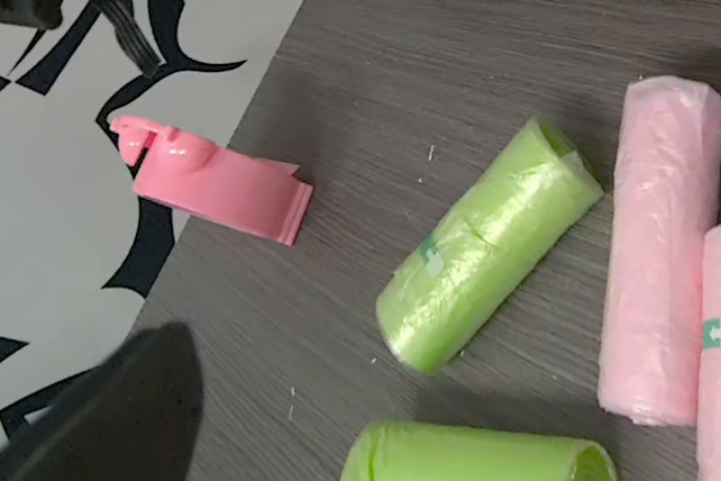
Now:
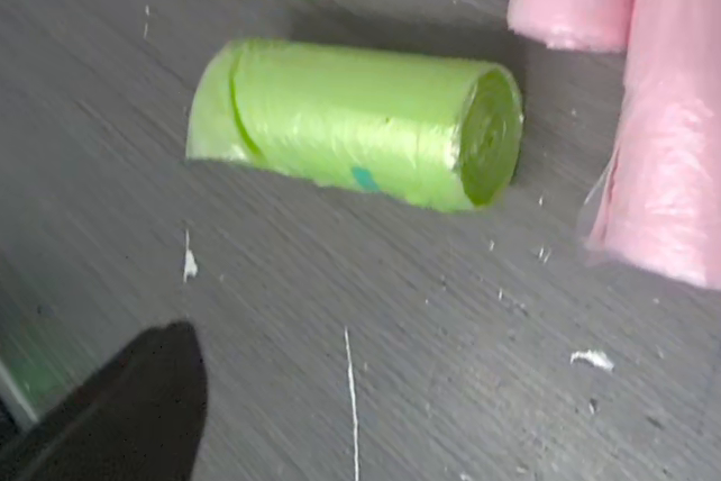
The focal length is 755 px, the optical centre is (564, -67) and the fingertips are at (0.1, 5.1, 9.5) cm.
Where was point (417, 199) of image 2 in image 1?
out of view
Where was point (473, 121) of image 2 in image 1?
out of view
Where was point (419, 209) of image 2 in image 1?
out of view
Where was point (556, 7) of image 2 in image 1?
[636, 387]
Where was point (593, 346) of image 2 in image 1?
out of view
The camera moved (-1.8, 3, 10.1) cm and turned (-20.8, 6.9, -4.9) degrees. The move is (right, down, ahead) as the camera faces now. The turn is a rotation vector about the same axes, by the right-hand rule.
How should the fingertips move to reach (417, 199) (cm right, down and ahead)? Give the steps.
Match in image 1: out of view, so can't triangulate
Estimated depth ~ 27.5 cm
Right of the camera ~ -5.3 cm
Down from the camera ~ 9.0 cm
From the fingertips = (right, down, depth) - fingertips = (-5.3, 9.0, 27.5) - (0.1, 5.1, 9.5) = (-5.4, 3.9, 18.0) cm
Between the fingers? no
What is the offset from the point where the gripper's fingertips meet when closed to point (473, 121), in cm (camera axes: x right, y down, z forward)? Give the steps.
Match in image 1: out of view, so can't triangulate
Estimated depth ~ 26.6 cm
Right of the camera ~ -3.2 cm
Down from the camera ~ 6.2 cm
From the fingertips = (right, down, depth) - fingertips = (-3.2, 6.2, 26.6) - (0.1, 5.1, 9.5) = (-3.3, 1.1, 17.1) cm
Between the fingers? no
